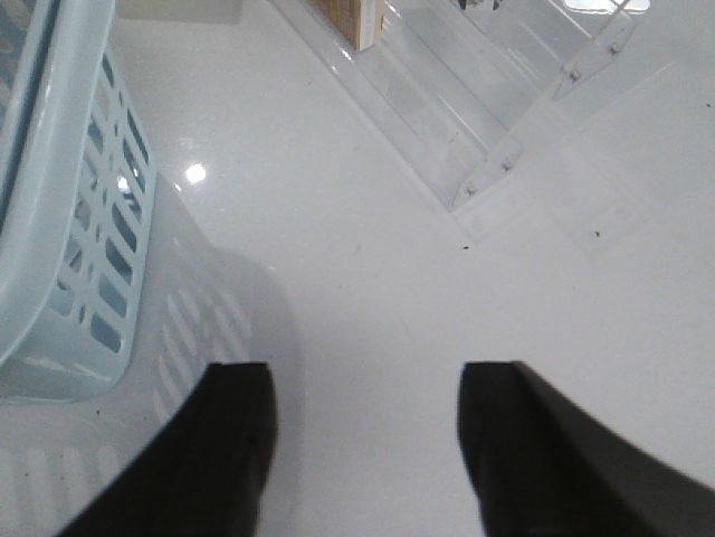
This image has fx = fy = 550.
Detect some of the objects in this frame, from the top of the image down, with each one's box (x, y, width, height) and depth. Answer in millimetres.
- light blue plastic basket: [0, 0, 156, 402], 162 mm
- clear acrylic tray: [273, 0, 376, 210], 403 mm

